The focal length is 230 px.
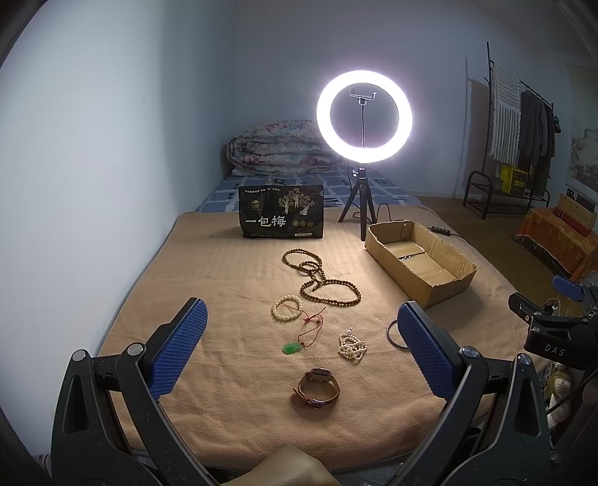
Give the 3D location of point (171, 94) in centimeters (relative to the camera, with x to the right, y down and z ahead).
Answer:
(-43.7, -48.3, 58.2)

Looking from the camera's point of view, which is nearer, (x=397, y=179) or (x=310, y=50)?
(x=310, y=50)

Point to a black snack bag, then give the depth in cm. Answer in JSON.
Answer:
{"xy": [280, 217], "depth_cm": 63.4}

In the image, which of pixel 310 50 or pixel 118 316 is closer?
pixel 118 316

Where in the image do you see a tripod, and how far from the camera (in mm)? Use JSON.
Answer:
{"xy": [363, 123], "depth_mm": 559}

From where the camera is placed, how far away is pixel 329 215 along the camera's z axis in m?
0.793

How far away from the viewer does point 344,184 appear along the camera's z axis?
1188 mm

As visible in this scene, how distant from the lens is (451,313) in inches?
14.72

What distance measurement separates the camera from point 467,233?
1.378 metres

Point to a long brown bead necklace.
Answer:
(321, 280)

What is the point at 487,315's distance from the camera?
1.149ft

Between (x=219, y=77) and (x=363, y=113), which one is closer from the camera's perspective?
(x=363, y=113)

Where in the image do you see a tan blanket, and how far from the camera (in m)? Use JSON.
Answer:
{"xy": [224, 299], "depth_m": 0.433}

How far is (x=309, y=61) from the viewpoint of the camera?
1.391 m

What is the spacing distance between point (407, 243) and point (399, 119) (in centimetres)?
35.0

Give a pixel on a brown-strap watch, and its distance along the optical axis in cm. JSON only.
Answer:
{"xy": [318, 387], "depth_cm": 27.8}

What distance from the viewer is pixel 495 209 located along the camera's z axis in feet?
5.588

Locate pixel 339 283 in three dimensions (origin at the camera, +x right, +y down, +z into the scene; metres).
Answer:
(0.085, 0.101, 0.477)

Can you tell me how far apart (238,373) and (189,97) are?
95.0 cm

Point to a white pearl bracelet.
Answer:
(352,346)

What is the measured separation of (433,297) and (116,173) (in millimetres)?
723

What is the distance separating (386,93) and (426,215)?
50.9cm

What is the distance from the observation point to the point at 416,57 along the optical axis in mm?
1362
